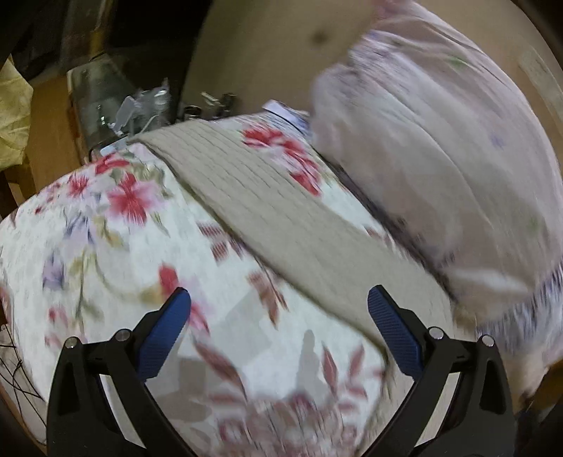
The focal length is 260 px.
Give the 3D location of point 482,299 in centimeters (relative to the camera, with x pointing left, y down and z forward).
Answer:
(-28.4, 8.9, 27.8)

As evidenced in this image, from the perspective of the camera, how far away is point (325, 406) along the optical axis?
177mm

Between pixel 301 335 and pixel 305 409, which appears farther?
pixel 301 335

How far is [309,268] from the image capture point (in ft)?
0.821

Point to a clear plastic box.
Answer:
(102, 94)

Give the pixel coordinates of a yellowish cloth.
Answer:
(13, 112)

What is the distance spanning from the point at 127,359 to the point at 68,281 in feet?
0.520

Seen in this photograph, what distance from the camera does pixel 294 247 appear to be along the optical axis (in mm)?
259

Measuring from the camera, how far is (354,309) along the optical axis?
23.9 centimetres

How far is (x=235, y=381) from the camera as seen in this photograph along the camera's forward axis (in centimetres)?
16.4

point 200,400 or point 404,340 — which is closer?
point 404,340

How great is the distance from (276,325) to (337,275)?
3.49 inches

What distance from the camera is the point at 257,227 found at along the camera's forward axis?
255 mm

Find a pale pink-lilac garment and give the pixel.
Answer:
[439,148]

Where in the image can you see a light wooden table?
[264,52]

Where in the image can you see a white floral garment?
[116,225]

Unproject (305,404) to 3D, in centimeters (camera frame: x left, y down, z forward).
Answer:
(-1.6, 13.4, 17.3)

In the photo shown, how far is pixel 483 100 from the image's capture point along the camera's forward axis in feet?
0.718

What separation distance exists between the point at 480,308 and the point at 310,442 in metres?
0.306

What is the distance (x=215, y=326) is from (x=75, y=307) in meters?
0.118

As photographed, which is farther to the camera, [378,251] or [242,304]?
[378,251]

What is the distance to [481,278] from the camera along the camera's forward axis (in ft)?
0.889
